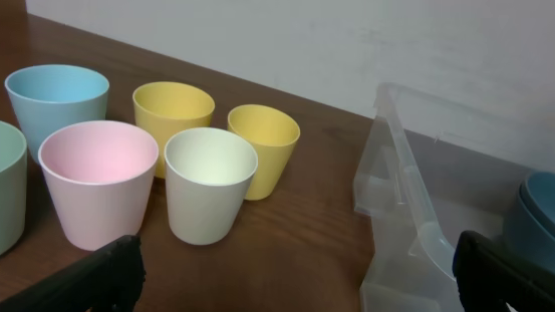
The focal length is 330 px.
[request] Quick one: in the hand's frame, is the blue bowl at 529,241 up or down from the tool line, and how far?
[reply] down: 0.168 metres
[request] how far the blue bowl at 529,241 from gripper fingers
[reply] 0.341 metres
